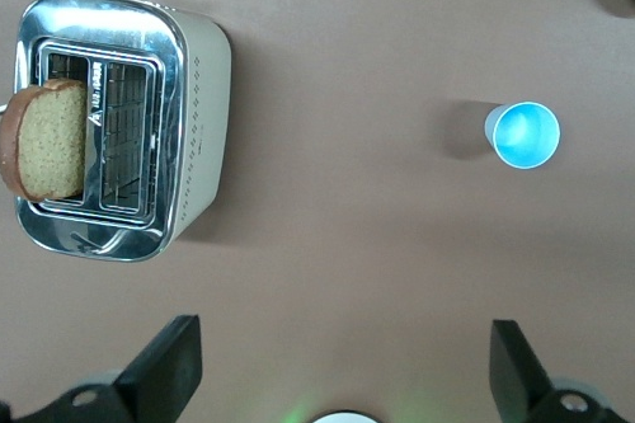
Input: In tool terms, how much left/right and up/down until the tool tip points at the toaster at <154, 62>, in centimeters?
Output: Left: 19 centimeters, up: 13 centimeters
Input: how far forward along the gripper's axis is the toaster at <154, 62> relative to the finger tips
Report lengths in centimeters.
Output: 29 centimeters
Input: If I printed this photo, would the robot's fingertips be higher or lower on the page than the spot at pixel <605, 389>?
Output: Higher
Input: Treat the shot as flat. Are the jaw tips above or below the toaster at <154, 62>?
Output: Below
